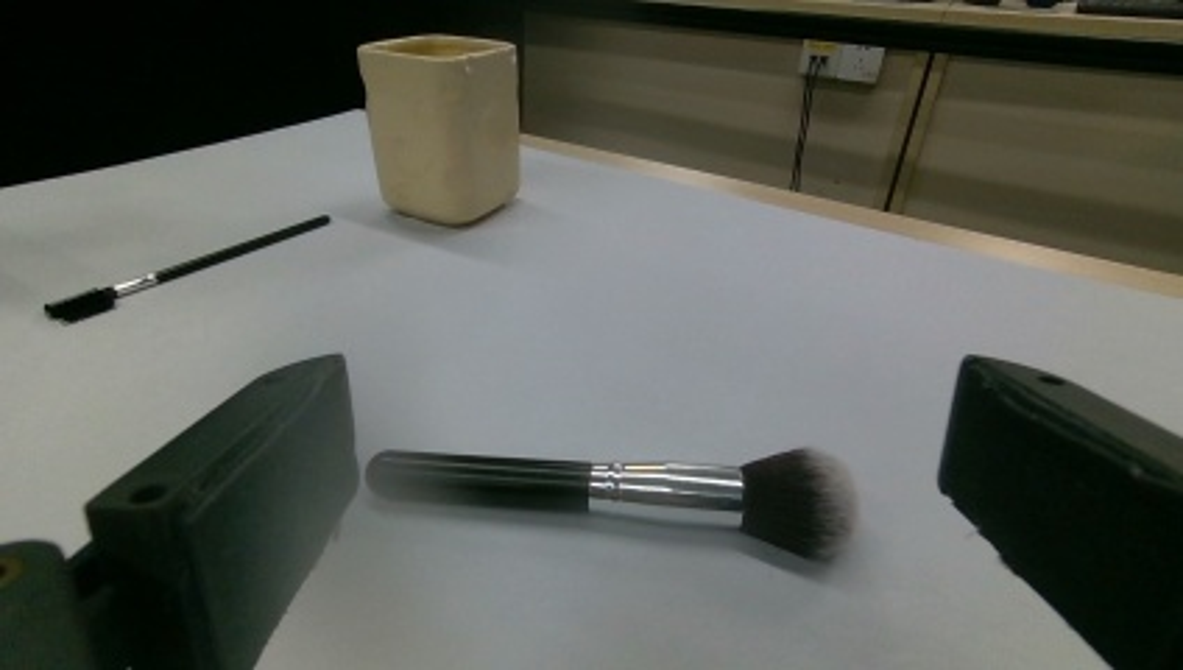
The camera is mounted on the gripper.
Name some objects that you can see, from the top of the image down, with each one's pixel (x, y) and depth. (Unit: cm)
1. white power outlet: [838, 60], 131.5 cm
2. beige square cup: [439, 110], 36.6 cm
3. black eyebrow brush: [85, 305], 31.2 cm
4. black makeup brush: [796, 501], 19.0 cm

